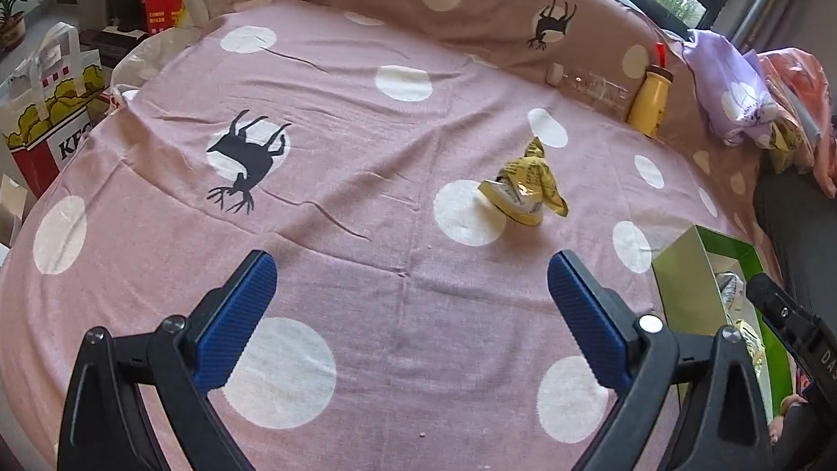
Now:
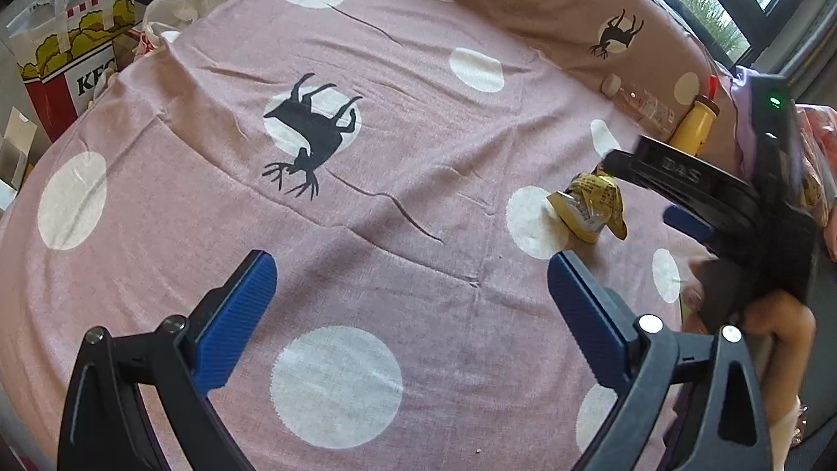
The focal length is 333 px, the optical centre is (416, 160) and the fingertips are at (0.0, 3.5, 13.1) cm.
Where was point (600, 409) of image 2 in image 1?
[565, 389]
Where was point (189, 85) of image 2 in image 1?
[145, 132]
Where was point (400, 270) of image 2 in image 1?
[328, 266]
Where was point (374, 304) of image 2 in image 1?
[304, 297]
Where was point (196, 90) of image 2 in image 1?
[150, 136]
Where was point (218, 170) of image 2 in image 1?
[172, 198]
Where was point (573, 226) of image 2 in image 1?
[508, 210]
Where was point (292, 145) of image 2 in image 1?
[230, 172]
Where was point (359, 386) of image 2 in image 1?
[294, 371]
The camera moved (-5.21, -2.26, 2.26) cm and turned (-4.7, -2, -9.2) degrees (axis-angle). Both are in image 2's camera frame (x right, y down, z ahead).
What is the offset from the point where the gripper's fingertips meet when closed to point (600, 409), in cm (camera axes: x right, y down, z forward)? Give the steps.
Same point in image 1: (565, 389)
Lens distortion: too large to triangulate
Depth by eye ≈ 17.0 cm
Right of the camera ≈ 14.1 cm
Down from the camera ≈ 19.1 cm
Offset = (right, down, depth) − fingertips = (14.1, 19.1, 17.0) − (0.0, 3.5, 13.1) = (14.1, 15.6, 3.9) cm
If I closed now, would that point be between the fingertips? no
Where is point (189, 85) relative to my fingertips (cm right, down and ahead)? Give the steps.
Same point in image 1: (145, 132)
Lens distortion: too large to triangulate
Depth by eye ≈ 18.6 cm
Right of the camera ≈ -15.7 cm
Down from the camera ≈ -5.2 cm
Offset = (right, down, depth) − fingertips = (-15.7, -5.2, 18.6) − (0.0, 3.5, 13.1) = (-15.7, -8.7, 5.5) cm
If I closed now, would that point be between the fingertips? no
